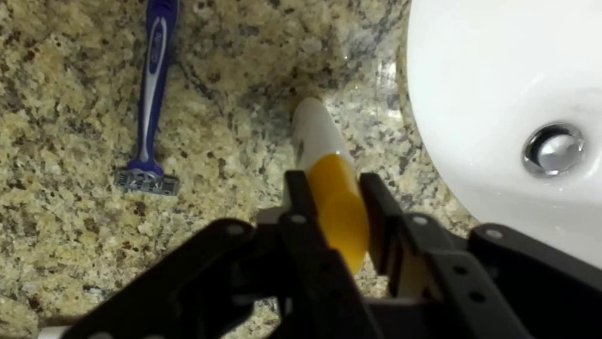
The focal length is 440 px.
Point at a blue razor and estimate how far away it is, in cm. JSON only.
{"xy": [142, 177], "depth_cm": 26.4}
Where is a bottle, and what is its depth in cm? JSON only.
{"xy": [323, 157], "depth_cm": 17.8}
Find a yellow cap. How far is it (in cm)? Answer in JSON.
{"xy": [342, 213], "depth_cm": 14.9}
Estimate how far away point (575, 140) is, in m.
0.394
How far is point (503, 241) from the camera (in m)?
0.118
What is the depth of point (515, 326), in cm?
8.0
